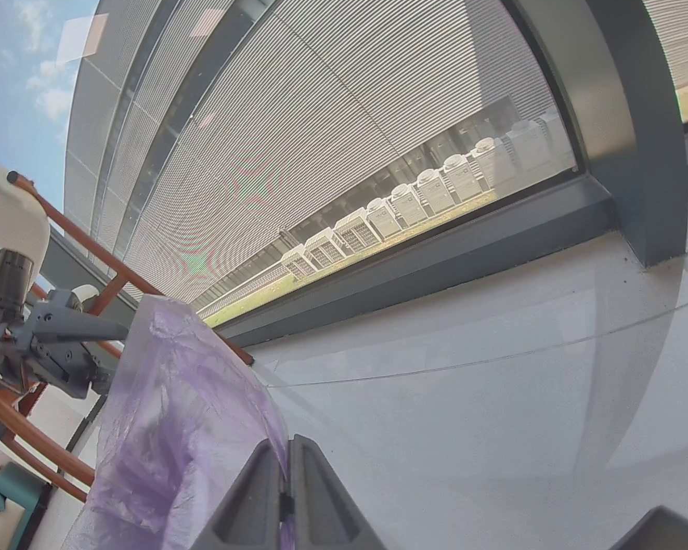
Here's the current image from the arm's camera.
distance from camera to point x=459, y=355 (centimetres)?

Looks like 32.7 centimetres.

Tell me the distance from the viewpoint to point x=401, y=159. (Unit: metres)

About 0.406 metres.

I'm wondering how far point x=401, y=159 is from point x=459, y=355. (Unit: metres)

My estimate is 0.291 metres.

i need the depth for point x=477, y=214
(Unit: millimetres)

Roughly 420 millimetres from the viewpoint.

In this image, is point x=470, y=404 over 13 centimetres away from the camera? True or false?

True.

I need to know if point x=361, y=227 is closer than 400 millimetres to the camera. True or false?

False.

